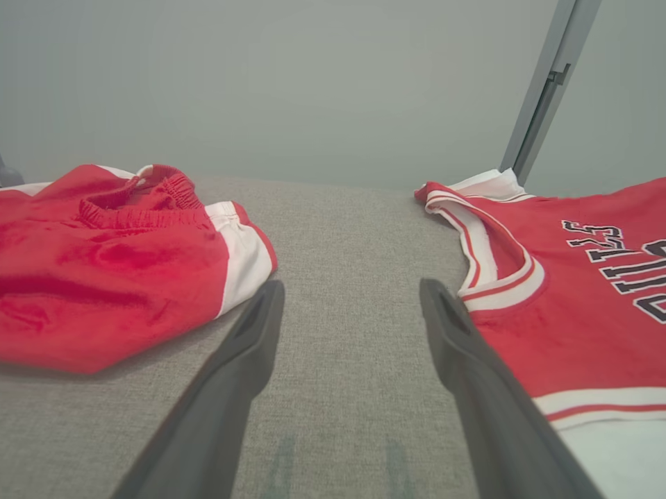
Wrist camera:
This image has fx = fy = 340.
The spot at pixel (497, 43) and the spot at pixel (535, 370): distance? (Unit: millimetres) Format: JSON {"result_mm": 571}
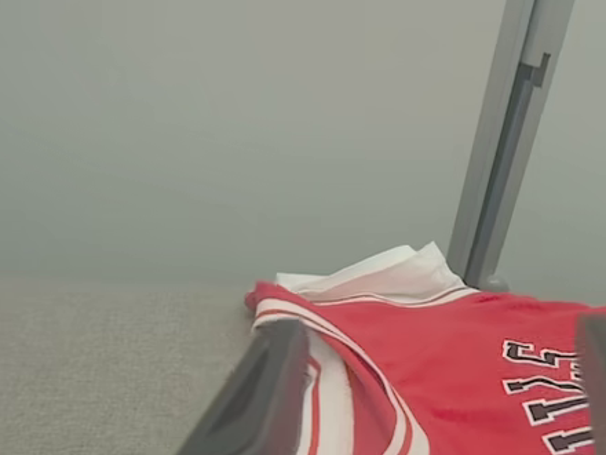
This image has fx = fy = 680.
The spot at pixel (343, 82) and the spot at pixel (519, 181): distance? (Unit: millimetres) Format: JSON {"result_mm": 228}
